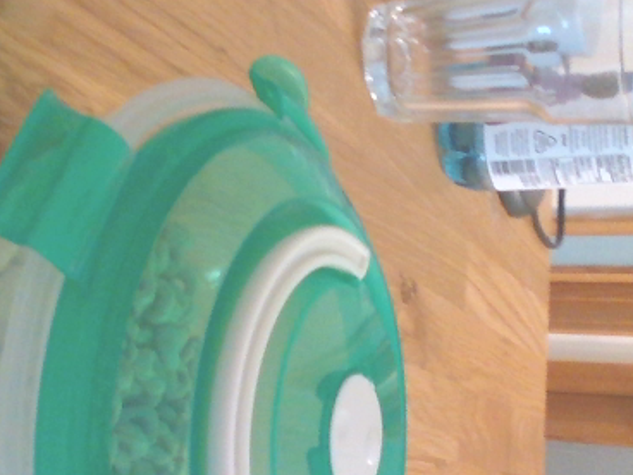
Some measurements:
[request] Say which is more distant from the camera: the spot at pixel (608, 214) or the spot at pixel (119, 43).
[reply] the spot at pixel (608, 214)
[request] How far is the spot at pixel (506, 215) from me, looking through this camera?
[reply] 82.4 cm
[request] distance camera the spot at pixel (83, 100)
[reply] 34.9 cm
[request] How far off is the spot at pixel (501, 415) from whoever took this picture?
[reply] 80.2 cm
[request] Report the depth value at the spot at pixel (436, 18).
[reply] 53.6 cm
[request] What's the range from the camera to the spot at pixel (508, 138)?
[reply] 65.6 cm
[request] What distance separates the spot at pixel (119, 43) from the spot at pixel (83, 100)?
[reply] 3.2 cm
